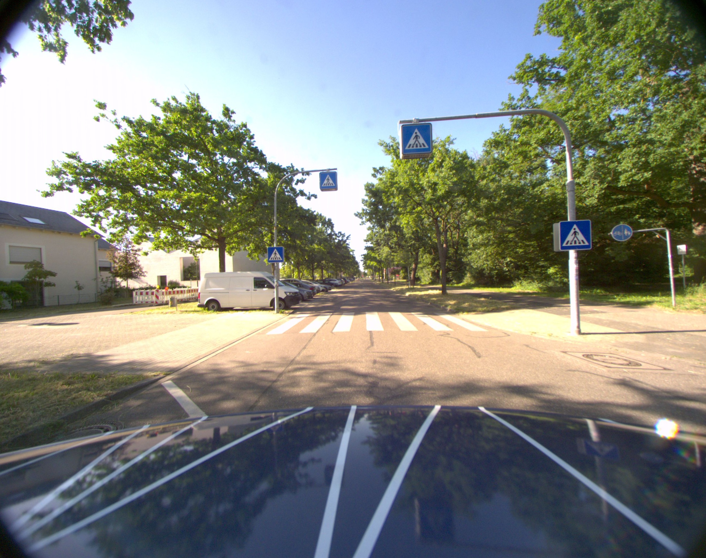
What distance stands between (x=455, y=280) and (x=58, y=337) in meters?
37.8

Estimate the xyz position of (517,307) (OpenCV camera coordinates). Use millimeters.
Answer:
(7698, 1220, 11680)

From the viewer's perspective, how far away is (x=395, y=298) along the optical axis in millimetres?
20091

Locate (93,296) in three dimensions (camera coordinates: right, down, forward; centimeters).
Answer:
(-2671, 153, 2539)

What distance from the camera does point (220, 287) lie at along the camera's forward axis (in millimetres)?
12743

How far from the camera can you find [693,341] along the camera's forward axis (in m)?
5.76

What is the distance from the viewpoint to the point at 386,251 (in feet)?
167

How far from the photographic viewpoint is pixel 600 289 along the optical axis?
1576cm

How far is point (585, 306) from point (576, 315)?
8.73ft

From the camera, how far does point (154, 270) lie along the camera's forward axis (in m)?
46.2

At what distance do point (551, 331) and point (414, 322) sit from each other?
4010 mm

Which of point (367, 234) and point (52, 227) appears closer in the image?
point (52, 227)

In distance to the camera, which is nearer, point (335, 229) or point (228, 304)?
point (228, 304)

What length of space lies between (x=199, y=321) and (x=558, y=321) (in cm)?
1377

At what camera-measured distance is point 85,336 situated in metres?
8.39

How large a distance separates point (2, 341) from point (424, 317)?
1441 centimetres

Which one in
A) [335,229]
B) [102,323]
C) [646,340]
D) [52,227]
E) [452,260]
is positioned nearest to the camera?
[646,340]

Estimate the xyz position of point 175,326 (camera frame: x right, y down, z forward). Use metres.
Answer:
(-6.99, 1.74, 9.66)

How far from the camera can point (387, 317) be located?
10202 mm

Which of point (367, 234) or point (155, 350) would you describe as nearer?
point (155, 350)

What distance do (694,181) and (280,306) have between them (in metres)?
23.6

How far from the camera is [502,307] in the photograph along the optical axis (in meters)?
11.7

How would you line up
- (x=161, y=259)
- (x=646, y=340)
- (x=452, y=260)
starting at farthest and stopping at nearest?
(x=161, y=259) → (x=452, y=260) → (x=646, y=340)
